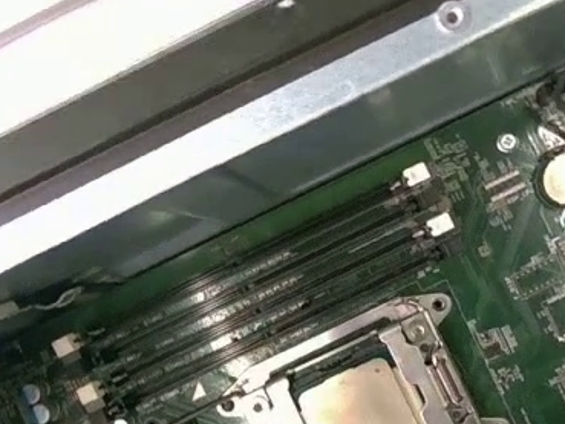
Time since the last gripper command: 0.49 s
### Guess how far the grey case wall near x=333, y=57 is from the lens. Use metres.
0.095 metres

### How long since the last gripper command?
0.49 s

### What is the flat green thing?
It is a circuit board, a computer motherboard.

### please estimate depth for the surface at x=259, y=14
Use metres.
0.096 metres

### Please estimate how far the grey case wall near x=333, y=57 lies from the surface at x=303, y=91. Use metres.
0.007 metres

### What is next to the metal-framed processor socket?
A row of long, dark memory slots is next to the socket.

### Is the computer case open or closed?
The case is open, showing the parts inside.

